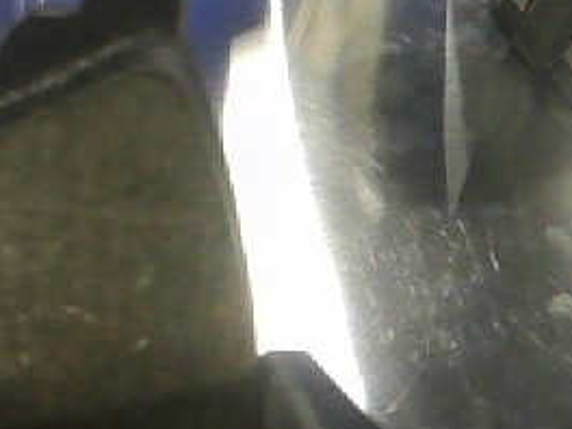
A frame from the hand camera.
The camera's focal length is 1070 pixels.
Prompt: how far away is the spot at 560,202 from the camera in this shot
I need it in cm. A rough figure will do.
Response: Roughly 48 centimeters.

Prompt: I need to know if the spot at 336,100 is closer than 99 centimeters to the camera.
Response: Yes.

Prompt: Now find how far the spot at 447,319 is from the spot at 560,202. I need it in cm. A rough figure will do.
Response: Roughly 10 centimeters.

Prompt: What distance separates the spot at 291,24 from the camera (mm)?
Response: Roughly 511 millimeters.

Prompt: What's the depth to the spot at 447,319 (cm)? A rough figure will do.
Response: Roughly 41 centimeters.

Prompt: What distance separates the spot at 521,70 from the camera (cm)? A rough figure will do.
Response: Roughly 54 centimeters.

